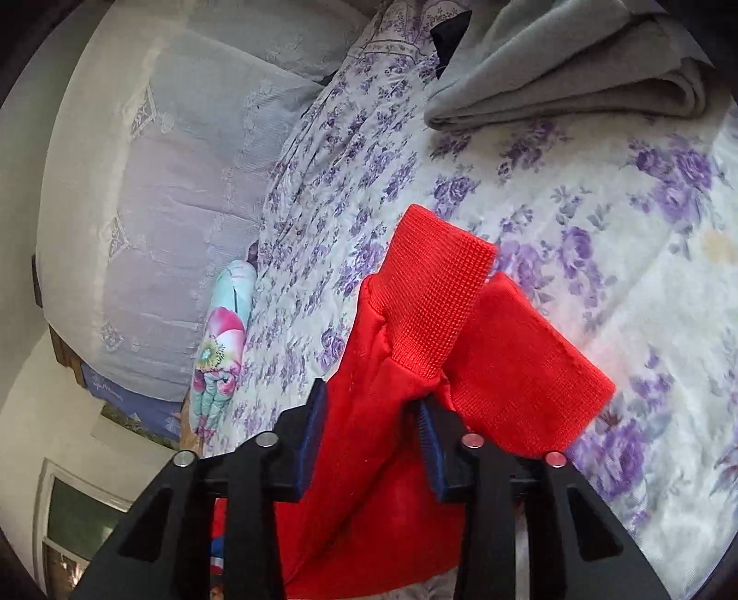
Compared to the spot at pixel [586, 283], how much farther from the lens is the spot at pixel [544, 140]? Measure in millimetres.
33
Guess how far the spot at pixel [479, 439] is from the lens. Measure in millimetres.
74
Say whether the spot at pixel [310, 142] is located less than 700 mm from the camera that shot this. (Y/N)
Y
